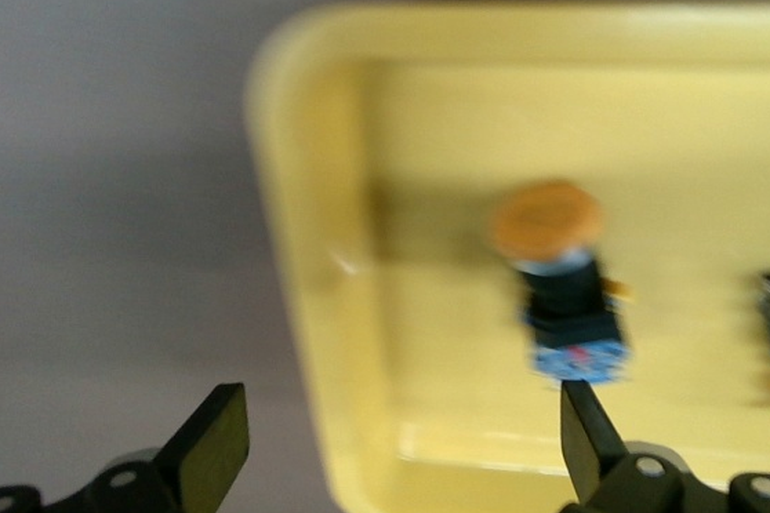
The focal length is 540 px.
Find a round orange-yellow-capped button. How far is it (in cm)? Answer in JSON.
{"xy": [551, 218], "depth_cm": 18.8}
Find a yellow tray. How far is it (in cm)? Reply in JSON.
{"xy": [716, 124], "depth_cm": 17.9}
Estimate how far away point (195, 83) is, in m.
0.193
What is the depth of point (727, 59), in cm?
14.4
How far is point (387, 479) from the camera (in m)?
0.276
